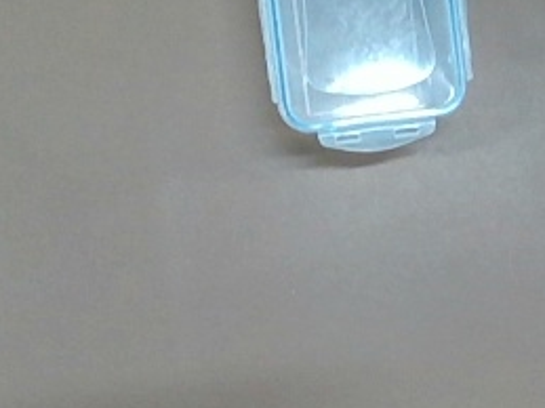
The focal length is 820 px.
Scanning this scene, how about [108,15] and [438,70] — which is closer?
[438,70]

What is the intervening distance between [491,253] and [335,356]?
0.147 metres

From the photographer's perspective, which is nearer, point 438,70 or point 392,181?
point 438,70

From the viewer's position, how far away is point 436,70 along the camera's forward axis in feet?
1.905

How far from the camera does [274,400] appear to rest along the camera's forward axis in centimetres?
63.1

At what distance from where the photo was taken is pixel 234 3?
65.4 cm

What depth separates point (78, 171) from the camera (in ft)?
2.149

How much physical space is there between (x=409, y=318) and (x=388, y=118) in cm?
15.8

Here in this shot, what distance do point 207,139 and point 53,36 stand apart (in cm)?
14.0

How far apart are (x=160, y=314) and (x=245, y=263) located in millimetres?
77

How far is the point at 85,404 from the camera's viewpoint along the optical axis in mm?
642

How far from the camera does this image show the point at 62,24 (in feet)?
2.174

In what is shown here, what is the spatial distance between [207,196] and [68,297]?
13.4 centimetres

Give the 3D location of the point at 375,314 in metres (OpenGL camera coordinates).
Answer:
(0.081, -0.086, -0.630)

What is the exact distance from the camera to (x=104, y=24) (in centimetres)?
66.0

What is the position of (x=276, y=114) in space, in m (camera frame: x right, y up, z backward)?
(0.005, 0.067, -0.646)

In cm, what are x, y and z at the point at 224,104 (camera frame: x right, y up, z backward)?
(-3.6, 7.5, -65.0)

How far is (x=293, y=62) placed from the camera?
0.589 metres

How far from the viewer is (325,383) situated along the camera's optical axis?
0.628 m

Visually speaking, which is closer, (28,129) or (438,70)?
(438,70)

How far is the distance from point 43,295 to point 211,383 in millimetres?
148
